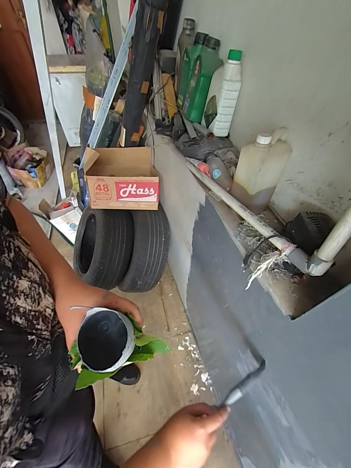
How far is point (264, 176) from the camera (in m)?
0.45
